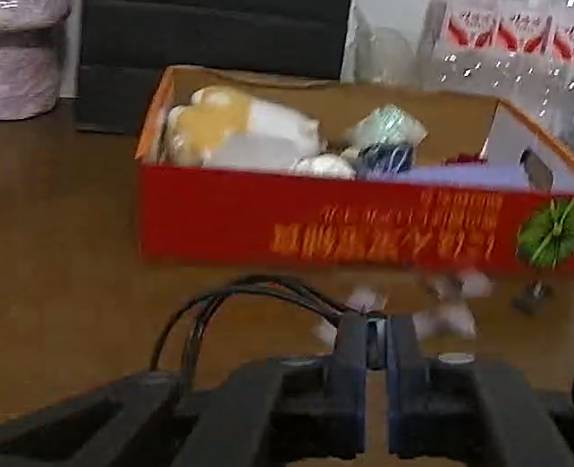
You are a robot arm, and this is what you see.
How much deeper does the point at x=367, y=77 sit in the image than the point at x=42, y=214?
228 mm behind.
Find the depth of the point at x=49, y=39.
Maybe 625 mm.
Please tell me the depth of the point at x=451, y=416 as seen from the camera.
It's roughly 96 mm from the lens.
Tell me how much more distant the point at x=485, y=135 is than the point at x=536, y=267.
188 mm more distance.
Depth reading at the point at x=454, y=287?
Its depth is about 442 mm.
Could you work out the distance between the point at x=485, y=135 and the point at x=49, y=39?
Looks like 454 mm.
